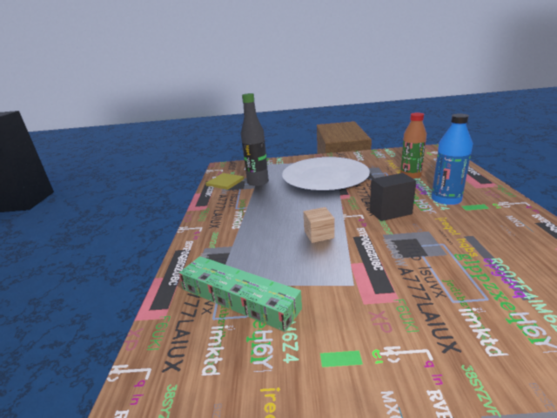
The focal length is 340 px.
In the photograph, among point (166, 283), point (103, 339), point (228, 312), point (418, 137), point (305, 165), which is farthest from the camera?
point (103, 339)

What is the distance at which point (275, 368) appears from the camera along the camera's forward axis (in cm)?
40.9

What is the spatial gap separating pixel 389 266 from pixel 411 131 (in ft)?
1.34

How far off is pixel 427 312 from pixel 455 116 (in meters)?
0.41

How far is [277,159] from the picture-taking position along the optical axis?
1076 mm

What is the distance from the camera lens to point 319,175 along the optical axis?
92.1cm

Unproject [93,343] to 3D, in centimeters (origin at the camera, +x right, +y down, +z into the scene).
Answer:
(-74.2, 54.0, 135.2)

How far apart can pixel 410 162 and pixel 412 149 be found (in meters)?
0.03

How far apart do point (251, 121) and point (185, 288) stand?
0.46 metres

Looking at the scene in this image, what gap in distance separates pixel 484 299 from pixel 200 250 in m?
0.48

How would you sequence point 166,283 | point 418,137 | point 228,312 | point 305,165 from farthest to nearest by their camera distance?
point 305,165
point 418,137
point 166,283
point 228,312

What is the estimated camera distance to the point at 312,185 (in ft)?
2.82

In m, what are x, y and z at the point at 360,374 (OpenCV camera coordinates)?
(0.096, 0.193, 0.393)

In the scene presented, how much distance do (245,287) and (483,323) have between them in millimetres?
322

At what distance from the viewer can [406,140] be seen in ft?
2.73

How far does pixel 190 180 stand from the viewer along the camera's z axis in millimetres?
2830

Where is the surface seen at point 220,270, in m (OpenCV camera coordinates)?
(-0.091, 0.097, 0.530)

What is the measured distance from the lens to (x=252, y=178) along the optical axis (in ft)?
2.93

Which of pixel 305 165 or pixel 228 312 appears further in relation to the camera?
pixel 305 165

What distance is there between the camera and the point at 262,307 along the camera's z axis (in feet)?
1.50

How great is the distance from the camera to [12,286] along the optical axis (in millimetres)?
1727

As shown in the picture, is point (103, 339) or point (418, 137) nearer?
point (418, 137)
